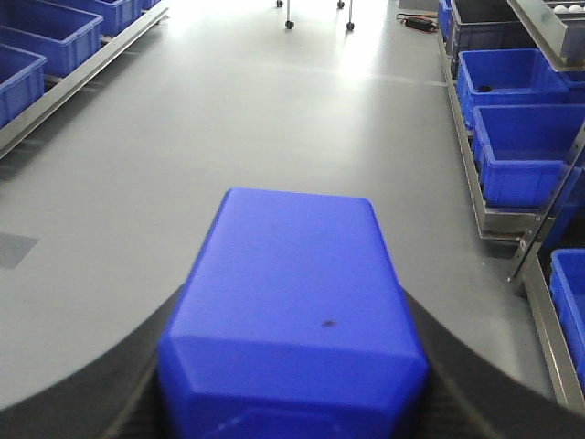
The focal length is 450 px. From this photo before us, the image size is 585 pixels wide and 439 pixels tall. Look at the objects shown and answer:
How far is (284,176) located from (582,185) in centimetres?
103.7

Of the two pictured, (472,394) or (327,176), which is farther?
(327,176)

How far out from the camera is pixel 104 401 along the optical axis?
70mm

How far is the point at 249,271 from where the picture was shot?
0.10 m

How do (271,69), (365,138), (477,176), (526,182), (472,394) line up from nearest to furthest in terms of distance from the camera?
(472,394) < (526,182) < (477,176) < (365,138) < (271,69)

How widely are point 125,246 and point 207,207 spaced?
320 mm

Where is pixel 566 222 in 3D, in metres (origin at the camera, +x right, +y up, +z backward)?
(0.750, -0.049, -1.244)

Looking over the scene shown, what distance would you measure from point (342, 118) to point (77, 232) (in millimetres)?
1306

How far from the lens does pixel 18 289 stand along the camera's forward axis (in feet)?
4.49

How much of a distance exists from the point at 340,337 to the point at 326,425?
1.5 centimetres

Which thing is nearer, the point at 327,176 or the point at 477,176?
the point at 477,176

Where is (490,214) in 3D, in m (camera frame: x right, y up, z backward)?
(0.601, -0.030, -1.372)

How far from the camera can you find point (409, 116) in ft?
7.42

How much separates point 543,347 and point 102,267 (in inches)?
50.41

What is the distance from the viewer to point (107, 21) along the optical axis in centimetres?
229.3

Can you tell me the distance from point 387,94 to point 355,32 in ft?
3.12

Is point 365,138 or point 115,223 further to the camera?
point 365,138

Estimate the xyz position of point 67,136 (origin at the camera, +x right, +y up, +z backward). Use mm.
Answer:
(-997, 303, -2030)

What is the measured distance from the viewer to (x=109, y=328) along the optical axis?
4.173 ft

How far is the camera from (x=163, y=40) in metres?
2.94

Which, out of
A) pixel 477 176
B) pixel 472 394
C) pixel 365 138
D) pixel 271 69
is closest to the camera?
pixel 472 394

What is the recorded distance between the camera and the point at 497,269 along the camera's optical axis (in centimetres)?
148.4

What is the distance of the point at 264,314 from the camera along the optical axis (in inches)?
3.43
